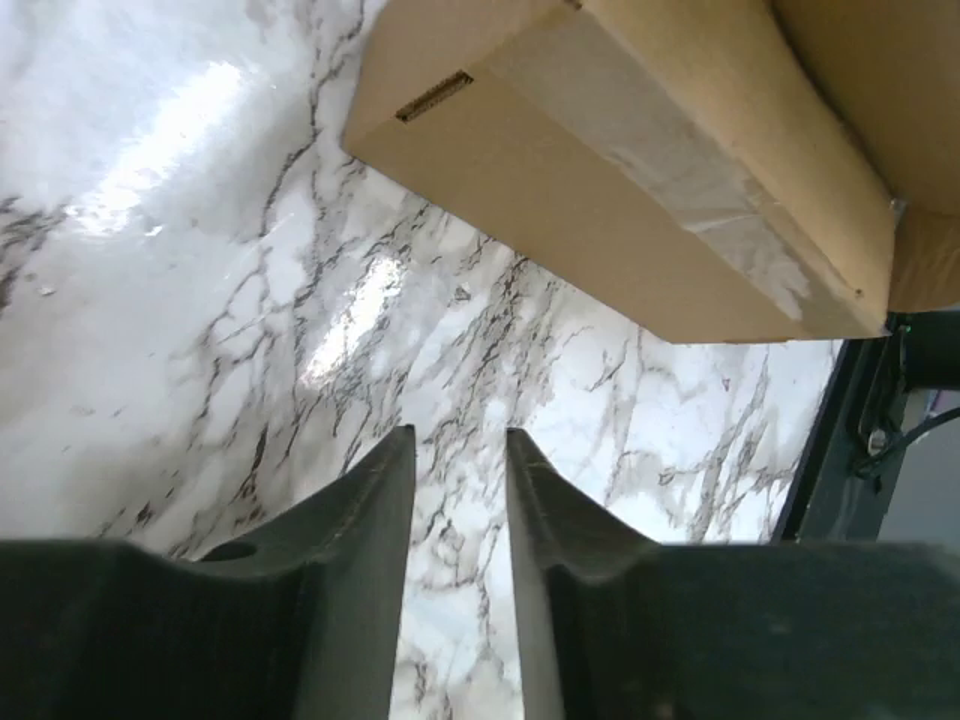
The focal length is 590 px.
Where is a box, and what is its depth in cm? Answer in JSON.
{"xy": [648, 146], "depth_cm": 14.2}
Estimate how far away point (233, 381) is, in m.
0.164
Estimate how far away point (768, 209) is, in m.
0.157
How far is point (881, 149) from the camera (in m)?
0.190
